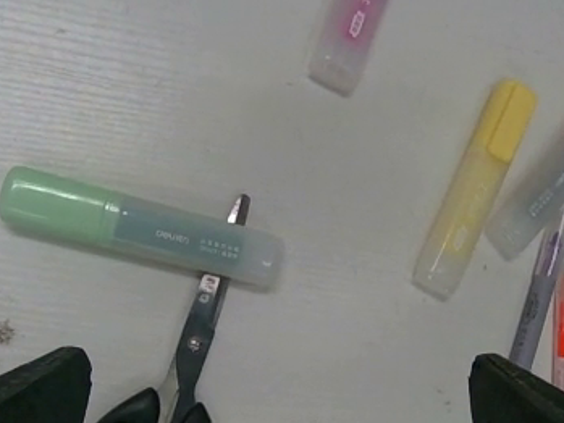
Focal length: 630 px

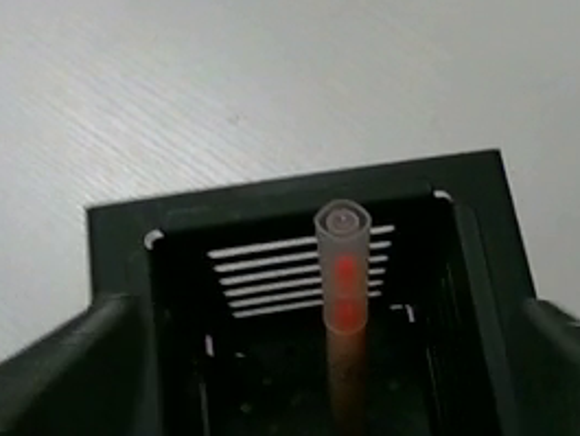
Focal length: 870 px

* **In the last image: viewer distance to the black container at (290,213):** 0.214m
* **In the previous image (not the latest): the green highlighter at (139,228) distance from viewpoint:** 0.262m
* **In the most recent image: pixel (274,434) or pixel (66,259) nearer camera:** Pixel (274,434)
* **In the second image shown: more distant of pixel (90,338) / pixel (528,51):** Pixel (528,51)
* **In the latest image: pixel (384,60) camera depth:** 0.375m
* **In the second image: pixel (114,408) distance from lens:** 0.133m
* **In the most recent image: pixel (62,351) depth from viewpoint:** 0.116m
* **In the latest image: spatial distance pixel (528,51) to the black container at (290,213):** 0.204m
